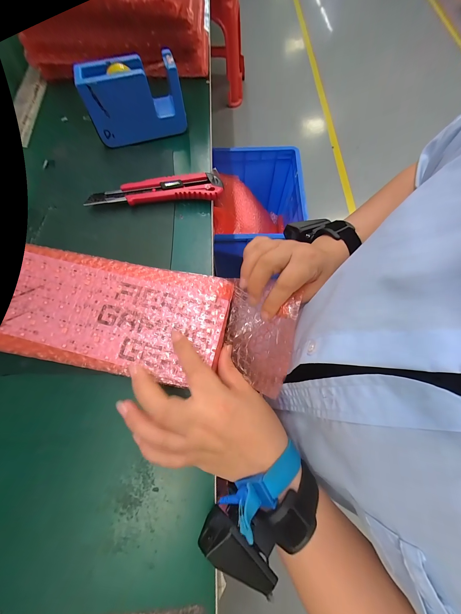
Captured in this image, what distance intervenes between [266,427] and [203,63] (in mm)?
556

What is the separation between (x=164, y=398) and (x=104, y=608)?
18.3 cm

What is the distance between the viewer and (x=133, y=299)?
0.798ft

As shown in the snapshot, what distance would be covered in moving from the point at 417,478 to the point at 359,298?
106mm

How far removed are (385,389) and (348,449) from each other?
49 millimetres

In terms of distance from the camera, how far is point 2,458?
221 millimetres

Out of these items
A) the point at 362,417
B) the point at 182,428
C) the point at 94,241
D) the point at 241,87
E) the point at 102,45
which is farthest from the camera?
the point at 241,87

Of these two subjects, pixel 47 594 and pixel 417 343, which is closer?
pixel 417 343

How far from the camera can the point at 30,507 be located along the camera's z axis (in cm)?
21.0

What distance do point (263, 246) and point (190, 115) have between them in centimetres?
33.2

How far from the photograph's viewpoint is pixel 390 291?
0.482ft

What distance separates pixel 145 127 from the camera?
0.320m

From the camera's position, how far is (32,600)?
0.184m

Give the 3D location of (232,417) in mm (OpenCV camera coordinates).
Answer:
(2, 91, 182)

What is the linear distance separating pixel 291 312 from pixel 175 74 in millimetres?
336

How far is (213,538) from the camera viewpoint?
0.173 metres

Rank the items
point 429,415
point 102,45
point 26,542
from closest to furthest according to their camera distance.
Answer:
1. point 429,415
2. point 26,542
3. point 102,45

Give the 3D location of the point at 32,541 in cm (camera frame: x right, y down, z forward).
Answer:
(-17.7, 21.0, 19.9)

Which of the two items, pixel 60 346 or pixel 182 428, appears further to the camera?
pixel 60 346

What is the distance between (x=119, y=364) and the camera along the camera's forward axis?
225mm

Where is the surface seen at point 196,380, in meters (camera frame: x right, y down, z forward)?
(-0.029, 0.062, 0.188)

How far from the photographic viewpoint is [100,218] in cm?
29.8

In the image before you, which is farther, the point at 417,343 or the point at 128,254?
the point at 128,254
